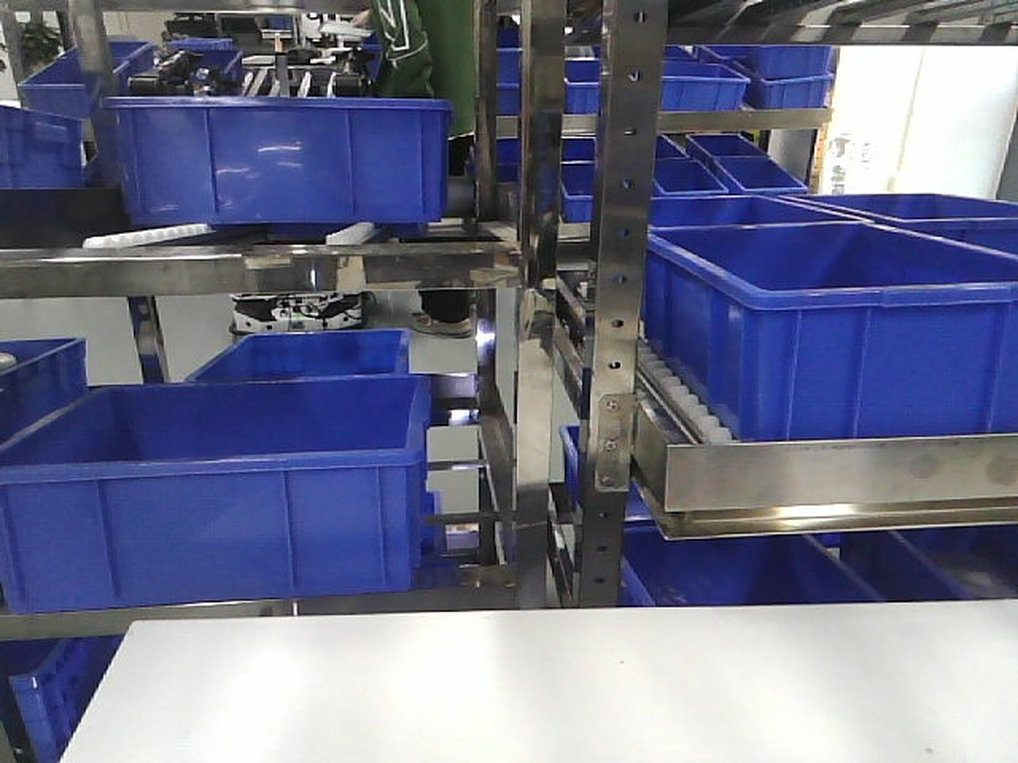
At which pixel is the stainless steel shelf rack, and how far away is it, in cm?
(695, 484), 76.0 cm
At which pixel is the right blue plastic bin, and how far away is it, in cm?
(815, 329), 74.4 cm
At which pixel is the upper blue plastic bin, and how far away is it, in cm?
(183, 159), 111.3 cm
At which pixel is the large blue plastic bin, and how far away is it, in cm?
(229, 488), 85.0 cm
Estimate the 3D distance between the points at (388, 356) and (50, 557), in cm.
81.5
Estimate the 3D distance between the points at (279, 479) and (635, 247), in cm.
45.3
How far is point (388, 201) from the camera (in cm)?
114.4
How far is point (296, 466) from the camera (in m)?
0.833
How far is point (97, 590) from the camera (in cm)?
87.1
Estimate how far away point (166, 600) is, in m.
0.876
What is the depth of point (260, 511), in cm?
85.7
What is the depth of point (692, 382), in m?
0.968
